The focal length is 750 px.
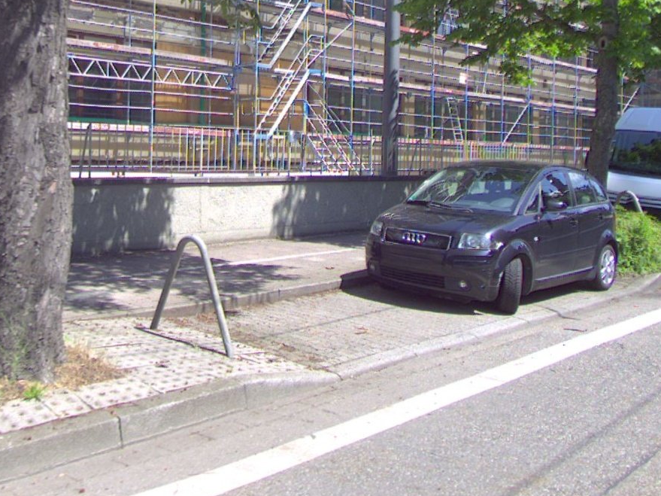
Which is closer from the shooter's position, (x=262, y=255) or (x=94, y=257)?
(x=94, y=257)

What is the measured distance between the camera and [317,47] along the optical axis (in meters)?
23.0

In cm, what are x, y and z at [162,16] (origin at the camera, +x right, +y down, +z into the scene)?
(-490, -656, 2117)

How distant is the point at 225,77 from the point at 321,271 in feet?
43.1

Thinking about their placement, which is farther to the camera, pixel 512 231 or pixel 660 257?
pixel 660 257

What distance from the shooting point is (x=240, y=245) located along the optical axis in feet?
36.1

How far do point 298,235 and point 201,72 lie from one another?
11487 mm

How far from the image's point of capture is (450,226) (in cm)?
821

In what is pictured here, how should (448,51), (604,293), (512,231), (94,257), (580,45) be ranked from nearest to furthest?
(512,231)
(94,257)
(604,293)
(580,45)
(448,51)

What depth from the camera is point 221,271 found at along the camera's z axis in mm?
8719

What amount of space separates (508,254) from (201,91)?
52.8ft

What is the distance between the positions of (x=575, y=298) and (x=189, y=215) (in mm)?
5076

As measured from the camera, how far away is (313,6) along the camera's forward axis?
77.2 ft

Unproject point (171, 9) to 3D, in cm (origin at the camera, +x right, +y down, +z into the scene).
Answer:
(-466, -679, 2128)

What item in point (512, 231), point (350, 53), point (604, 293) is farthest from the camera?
point (350, 53)

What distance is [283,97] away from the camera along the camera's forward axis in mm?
25723

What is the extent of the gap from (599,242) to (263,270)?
13.2ft

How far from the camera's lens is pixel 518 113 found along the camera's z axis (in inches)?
1630

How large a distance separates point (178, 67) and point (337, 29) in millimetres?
9211

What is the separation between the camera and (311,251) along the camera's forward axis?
1085 centimetres

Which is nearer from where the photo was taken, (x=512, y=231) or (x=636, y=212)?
(x=512, y=231)

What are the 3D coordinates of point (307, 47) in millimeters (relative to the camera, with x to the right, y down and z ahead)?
(-698, -6089, 23581)

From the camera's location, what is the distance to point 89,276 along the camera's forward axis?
26.2 ft
